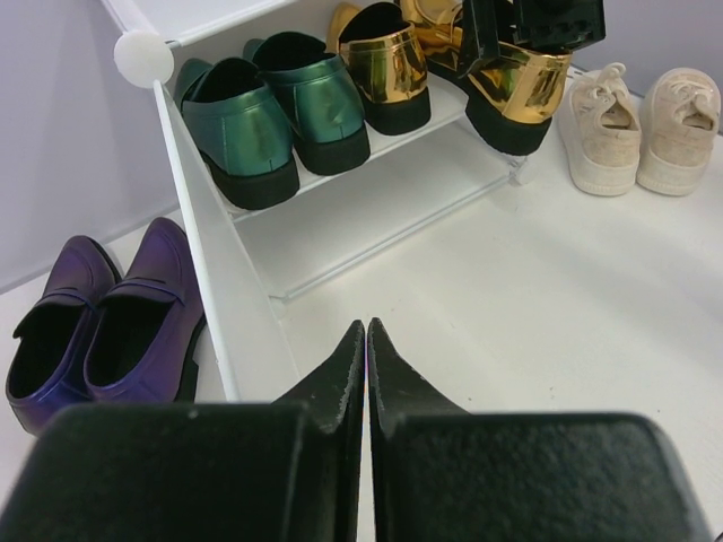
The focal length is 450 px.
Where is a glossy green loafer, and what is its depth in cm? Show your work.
Location: (310, 79)
Opposite edges: (279, 33), (353, 167)
Size in the image = sqrt((353 - 279)^2 + (167 - 33)^2) = 153 px
Physical size ≈ 15.7 cm
Distance from the camera = focal length * physical size / size in the image = 450 * 15.7 / 153 = 46.2 cm
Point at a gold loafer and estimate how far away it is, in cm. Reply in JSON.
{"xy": [377, 45], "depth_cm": 45.8}
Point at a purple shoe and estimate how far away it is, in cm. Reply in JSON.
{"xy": [57, 332], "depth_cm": 48.0}
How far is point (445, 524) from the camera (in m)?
0.03
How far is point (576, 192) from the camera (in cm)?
62.2
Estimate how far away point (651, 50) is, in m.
0.75
